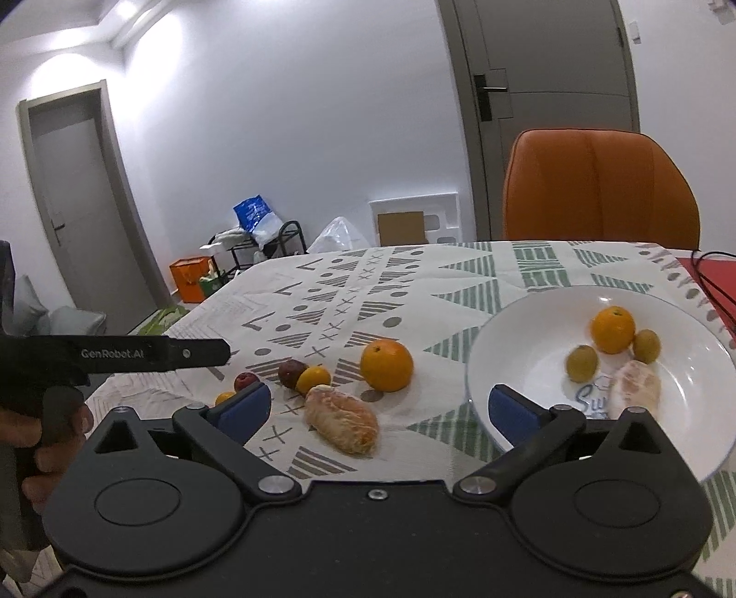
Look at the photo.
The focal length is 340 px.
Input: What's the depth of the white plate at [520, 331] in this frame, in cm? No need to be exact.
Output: 25 cm
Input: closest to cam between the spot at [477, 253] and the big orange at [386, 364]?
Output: the big orange at [386, 364]
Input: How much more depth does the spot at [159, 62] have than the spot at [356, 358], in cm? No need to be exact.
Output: 128 cm
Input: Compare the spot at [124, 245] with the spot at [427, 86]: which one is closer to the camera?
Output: the spot at [427, 86]
